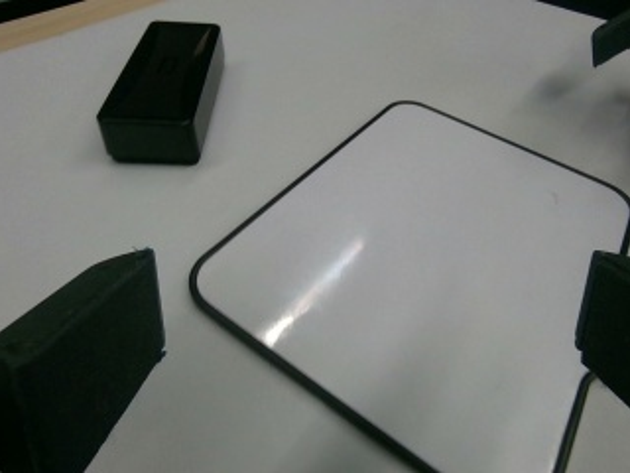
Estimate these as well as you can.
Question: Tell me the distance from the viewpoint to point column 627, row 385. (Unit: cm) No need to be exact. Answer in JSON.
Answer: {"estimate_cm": 7}

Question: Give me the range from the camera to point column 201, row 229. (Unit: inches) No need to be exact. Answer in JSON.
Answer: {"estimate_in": 8}

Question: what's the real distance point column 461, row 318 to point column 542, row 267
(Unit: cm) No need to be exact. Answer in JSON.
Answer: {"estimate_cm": 6}

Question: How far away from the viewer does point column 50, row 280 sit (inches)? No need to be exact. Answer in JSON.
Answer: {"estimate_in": 8}

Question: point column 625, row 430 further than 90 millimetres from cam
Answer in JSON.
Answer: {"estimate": true}

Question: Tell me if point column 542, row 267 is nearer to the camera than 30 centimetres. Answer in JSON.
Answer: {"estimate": true}

